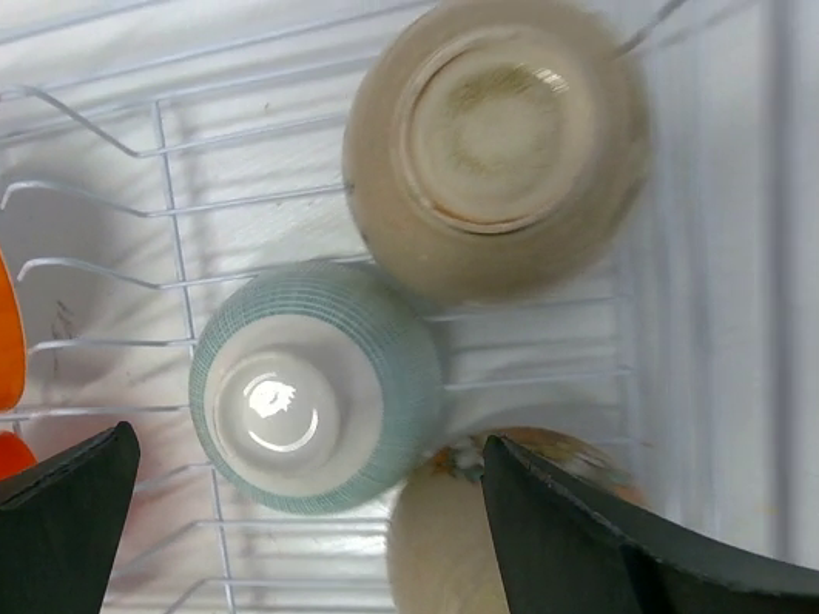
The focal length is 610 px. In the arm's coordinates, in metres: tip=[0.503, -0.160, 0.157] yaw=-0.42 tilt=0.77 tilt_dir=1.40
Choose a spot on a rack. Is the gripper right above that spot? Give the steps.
Rack: pixel (168, 201)
Going straight down, the gripper lands at: (362, 398)
Error right in the image ≈ -0.112 m
Error up in the image ≈ 0.081 m
Image right, in the arm's axes = (cos(yaw), sin(yaw)) = (cos(-0.42), sin(-0.42)) = (0.913, -0.408)
Image up, in the arm's axes = (-sin(yaw), cos(yaw)) = (0.408, 0.913)
Move = error right * image right + error up * image up = -0.112 * (0.913, -0.408) + 0.081 * (0.408, 0.913) = (-0.069, 0.120) m
Target = tip + move = (0.503, -0.160) + (-0.069, 0.120) = (0.434, -0.040) m
Distance to move = sqrt((-0.069)^2 + 0.120^2) = 0.138 m
Lined up (within 0.02 m)? 0.138 >= 0.02, so no
